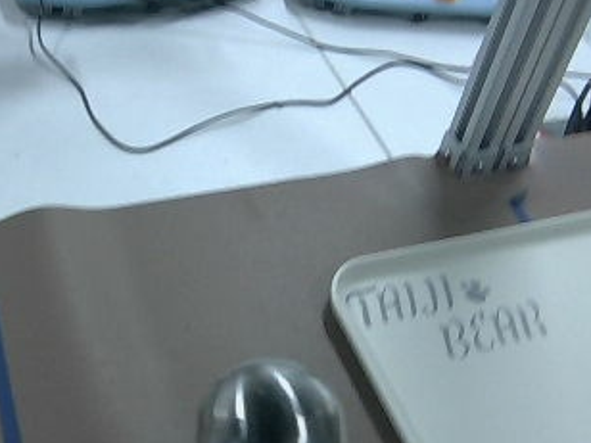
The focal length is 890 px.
Q1. What's the depth to the spot at pixel (361, 277)? Give it in cm. Roughly is fine. Just the number.
A1. 62

Q2. In terms of distance to the camera, which is greater: the spot at pixel (520, 29) or the spot at pixel (164, 426)?
A2. spot at pixel (520, 29)

Q3. Looking at this photo, is the spot at pixel (342, 290) or the spot at pixel (455, 162) farther from where the picture was taken?
A3. spot at pixel (455, 162)

Q4. What's the 3D distance the spot at pixel (321, 254) to the spot at pixel (119, 227)? Give it in cm. Roughly is fine. Just the number.
A4. 14

Q5. What's the distance to the spot at pixel (119, 227) from the camera position? Give it in cm. Roughly is fine. Just the number.
A5. 62

Q6. camera to the spot at pixel (321, 254) distance pls
Give it in cm. Roughly is fine. Just the number.
A6. 63

Q7. In the actual world, the spot at pixel (164, 426) is how far from the spot at pixel (361, 277)? Give it in cm. Roughly is fine. Just the number.
A7. 18

